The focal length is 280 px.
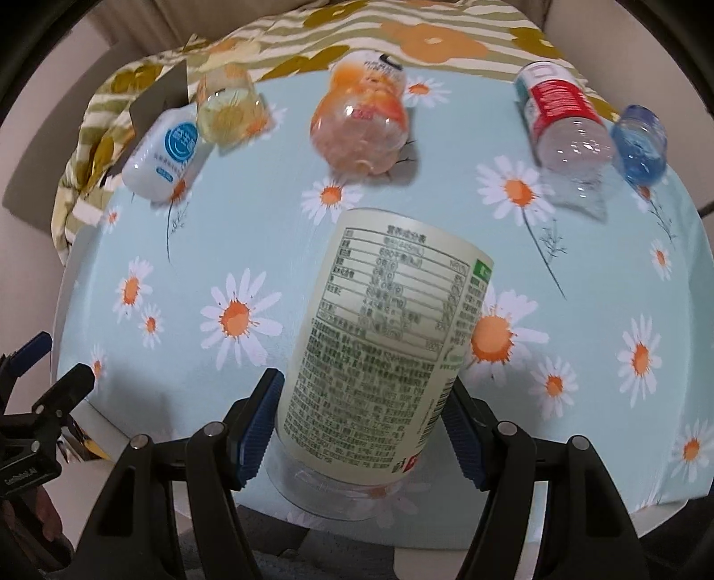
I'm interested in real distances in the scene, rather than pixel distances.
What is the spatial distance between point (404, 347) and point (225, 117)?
0.232 m

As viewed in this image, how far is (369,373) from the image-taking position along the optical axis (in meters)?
0.074

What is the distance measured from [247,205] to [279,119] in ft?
0.319

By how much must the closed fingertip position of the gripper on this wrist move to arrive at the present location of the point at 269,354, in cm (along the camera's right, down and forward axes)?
(-5.3, -0.6, 2.5)

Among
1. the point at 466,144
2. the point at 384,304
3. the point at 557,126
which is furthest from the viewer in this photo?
the point at 466,144

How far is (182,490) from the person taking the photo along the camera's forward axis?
14.0 centimetres

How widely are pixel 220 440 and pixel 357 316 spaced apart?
5.5cm

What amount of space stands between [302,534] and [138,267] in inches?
9.98

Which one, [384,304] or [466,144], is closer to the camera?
[384,304]

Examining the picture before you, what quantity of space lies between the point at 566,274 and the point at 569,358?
0.053 m

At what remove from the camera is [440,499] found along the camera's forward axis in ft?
0.393

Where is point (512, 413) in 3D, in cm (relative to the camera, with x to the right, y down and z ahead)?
(8.6, 6.1, 12.6)

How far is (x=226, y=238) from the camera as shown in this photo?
17.8 cm

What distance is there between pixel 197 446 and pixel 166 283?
170 millimetres

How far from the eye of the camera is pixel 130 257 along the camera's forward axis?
0.196 m

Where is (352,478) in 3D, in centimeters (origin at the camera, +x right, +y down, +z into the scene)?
(-0.2, 5.7, 7.6)

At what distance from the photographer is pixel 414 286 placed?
0.236 feet

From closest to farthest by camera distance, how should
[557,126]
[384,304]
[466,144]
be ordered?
1. [384,304]
2. [557,126]
3. [466,144]

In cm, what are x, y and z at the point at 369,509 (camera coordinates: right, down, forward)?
(0.7, 11.5, 12.2)

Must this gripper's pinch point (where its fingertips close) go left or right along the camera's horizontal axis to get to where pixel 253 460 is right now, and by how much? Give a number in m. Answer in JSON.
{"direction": "left", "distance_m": 0.034}

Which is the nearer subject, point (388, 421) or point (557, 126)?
point (388, 421)

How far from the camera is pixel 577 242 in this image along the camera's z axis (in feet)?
0.457

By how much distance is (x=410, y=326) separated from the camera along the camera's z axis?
72 mm

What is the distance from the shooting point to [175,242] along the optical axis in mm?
188

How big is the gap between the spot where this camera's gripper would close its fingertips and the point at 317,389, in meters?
0.053

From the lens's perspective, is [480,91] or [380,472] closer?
[380,472]

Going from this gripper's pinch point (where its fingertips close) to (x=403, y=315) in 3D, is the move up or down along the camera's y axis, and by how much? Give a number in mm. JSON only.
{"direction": "up", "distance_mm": 33}
